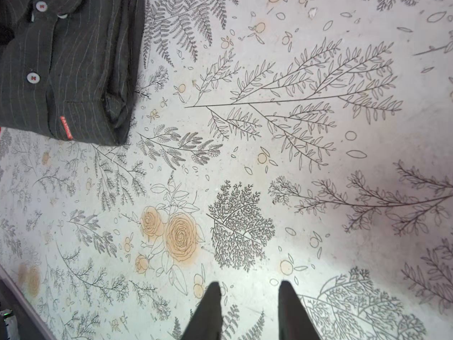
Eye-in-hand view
I need to move sideways to line up with the dark shirt seen at column 53, row 84, and the move is 22.0 cm to the left.
In the gripper's frame, the dark shirt seen at column 53, row 84 sits relative to its pointing line, up or down, at 3.5 cm up.
Ignoring sideways offset, the dark shirt seen at column 53, row 84 is ahead of the fingertips along the gripper's axis by 22.3 cm.
